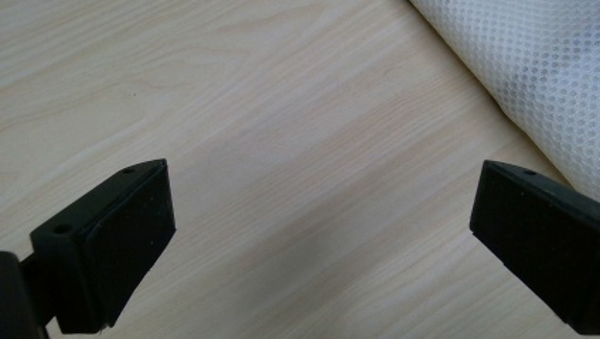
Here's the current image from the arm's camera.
Give the 3D distance separating the point at (x=299, y=233) and the cloth at (x=525, y=64). I need it in mm. Just the number.
Answer:
149
What's the camera's distance to the point at (x=147, y=51), in mm? Just the number.
Answer:
185
Say the depth of the cloth at (x=525, y=64). I need it in mm. Just the number.
Answer:
160
The point at (x=299, y=233) is how far from the camera, in mm? Just the number.
Answer:
161
How far apart, point to point, are the point at (x=21, y=40) and the point at (x=464, y=187), in mm? Just the number.
Answer:
275
how far away is the point at (x=464, y=16) from the camera in this shot
I need it in mm. Just the number.
Answer:
173
